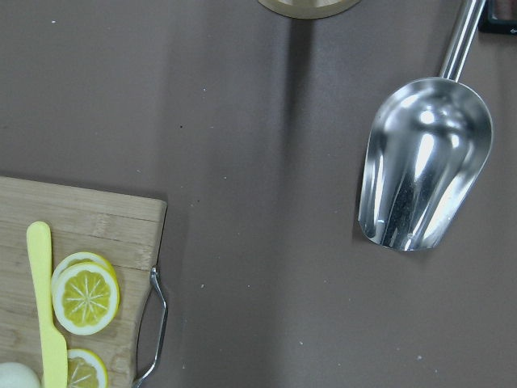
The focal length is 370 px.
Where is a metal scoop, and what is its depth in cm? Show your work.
Location: (430, 145)
Edge pixels: (388, 97), (488, 155)
Size in pixels = sqrt((488 - 388)**2 + (155 - 97)**2) = 116 px
True size ~ 9.4 cm
Distance from the camera = focal length * true size / size in pixels = 370 * 9.4 / 116 = 30.0 cm
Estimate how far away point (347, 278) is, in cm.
34.1
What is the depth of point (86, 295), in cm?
32.1
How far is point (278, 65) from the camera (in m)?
0.37
